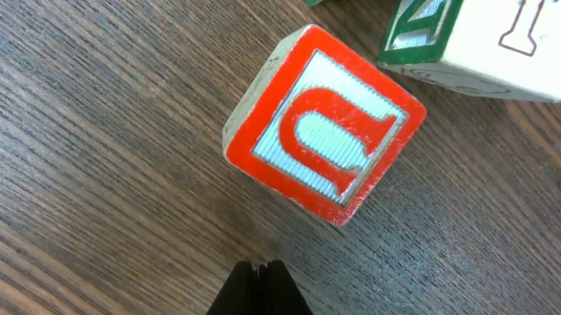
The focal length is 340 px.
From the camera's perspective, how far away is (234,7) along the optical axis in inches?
3.41

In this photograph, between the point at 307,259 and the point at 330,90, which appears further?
the point at 307,259

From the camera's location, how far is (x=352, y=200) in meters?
0.070

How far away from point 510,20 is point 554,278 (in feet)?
0.340

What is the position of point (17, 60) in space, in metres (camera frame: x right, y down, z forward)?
(-0.066, -0.024, 0.081)

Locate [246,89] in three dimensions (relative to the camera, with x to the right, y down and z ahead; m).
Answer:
(-0.009, -0.018, 0.092)

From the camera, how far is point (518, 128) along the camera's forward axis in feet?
0.353

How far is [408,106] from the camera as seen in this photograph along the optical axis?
67 mm

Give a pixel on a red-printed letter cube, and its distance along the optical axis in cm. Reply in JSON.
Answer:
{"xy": [325, 127], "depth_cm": 6.6}

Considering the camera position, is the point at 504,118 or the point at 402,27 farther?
the point at 504,118

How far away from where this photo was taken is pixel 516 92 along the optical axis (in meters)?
0.076

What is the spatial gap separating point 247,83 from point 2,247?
0.271 feet

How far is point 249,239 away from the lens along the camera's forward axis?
0.334 feet

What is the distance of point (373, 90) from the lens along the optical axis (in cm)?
6.6

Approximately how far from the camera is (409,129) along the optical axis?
0.068 meters

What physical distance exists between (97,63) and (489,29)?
8.8 cm

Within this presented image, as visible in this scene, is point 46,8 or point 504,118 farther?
point 504,118

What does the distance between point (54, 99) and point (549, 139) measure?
14.5cm
